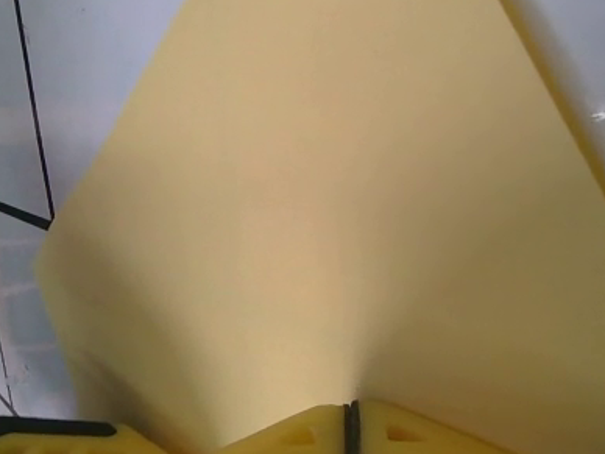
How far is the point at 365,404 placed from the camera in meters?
0.09

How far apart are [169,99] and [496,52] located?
7.2 centimetres

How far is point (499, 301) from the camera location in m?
0.07

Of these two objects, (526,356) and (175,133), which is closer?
(526,356)

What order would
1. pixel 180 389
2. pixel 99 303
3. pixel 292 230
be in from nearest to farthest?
pixel 292 230
pixel 180 389
pixel 99 303

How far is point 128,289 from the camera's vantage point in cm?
15.5

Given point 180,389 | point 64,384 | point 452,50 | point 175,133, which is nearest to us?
point 452,50

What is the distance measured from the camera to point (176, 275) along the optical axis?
5.22 inches

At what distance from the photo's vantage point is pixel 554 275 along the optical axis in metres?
0.07

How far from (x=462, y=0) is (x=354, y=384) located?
58mm

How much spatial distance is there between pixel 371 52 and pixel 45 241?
0.498 feet

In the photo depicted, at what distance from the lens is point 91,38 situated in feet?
0.46

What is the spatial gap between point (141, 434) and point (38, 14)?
0.12 metres

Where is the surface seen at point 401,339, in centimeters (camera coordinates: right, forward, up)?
(1.4, 8.4, -1.5)

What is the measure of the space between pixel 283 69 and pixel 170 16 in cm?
3.4

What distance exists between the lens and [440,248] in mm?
76

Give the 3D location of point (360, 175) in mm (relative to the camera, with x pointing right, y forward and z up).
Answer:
(8, 83, 7)

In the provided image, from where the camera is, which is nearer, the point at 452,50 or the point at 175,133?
the point at 452,50

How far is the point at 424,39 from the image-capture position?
0.234 ft

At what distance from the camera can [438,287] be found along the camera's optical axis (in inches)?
3.03

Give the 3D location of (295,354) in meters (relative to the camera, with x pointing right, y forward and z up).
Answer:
(-0.001, 0.105, -0.022)

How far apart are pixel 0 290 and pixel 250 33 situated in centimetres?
20.7

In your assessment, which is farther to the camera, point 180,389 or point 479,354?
point 180,389
